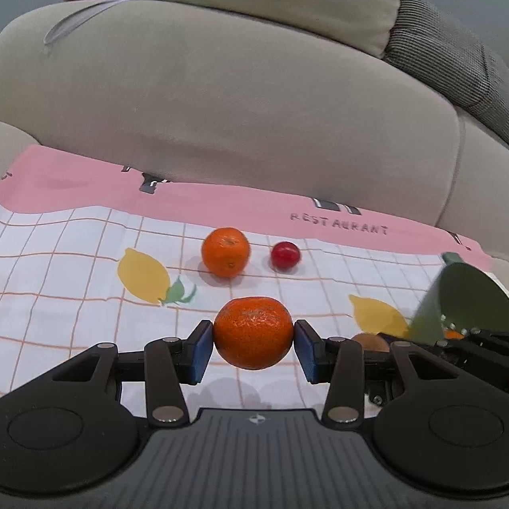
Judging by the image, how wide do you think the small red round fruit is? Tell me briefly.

Approximately 3.0 cm.

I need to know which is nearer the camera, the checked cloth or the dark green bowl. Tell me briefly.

the checked cloth

